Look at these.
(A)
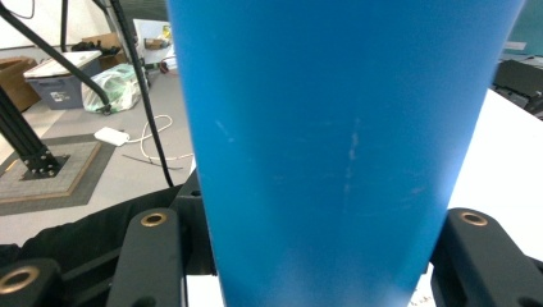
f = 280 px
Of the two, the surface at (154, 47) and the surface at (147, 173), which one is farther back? The surface at (154, 47)
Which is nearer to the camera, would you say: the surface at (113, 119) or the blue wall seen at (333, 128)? The blue wall seen at (333, 128)
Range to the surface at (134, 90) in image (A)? 2.07 metres
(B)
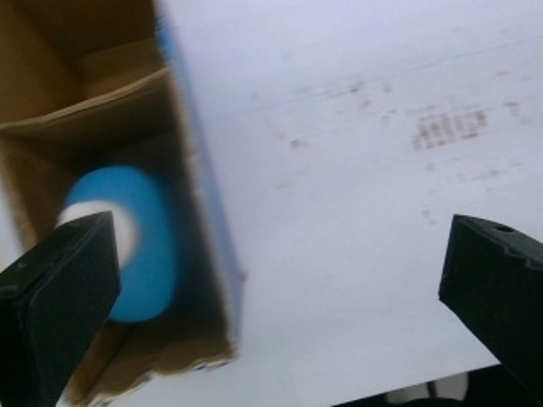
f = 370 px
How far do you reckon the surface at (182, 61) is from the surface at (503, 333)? 0.34 metres
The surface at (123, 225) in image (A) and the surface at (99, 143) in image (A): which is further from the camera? The surface at (99, 143) in image (A)
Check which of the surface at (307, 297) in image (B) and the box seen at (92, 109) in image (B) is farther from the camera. The surface at (307, 297) in image (B)
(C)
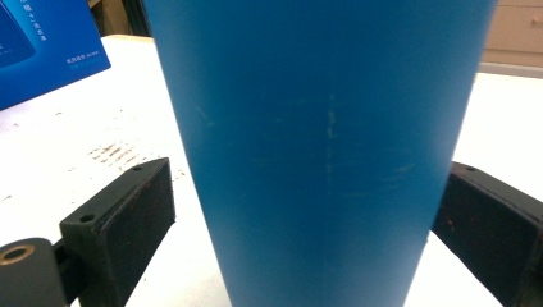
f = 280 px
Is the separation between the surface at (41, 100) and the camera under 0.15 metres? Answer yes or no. No
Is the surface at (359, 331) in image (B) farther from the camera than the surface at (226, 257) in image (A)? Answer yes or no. Yes
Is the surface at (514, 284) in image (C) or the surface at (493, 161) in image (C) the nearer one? The surface at (514, 284) in image (C)
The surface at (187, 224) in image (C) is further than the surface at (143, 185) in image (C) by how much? 0.10 metres
